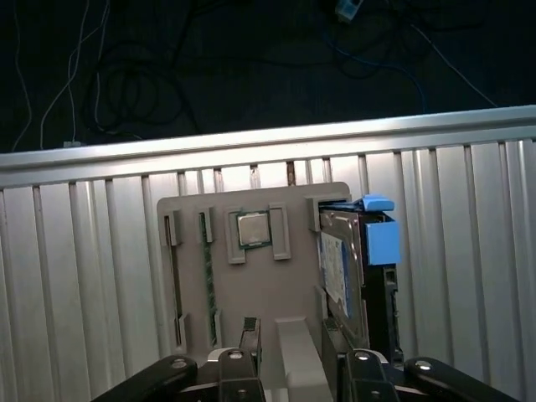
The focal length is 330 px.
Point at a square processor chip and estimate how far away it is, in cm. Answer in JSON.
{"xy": [251, 229], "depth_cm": 34.6}
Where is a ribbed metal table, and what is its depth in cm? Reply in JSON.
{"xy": [83, 277], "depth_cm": 36.1}
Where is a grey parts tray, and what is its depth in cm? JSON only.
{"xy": [268, 290], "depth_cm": 35.5}
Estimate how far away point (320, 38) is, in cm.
118.1
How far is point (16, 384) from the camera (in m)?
0.361
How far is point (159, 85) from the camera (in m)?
1.177
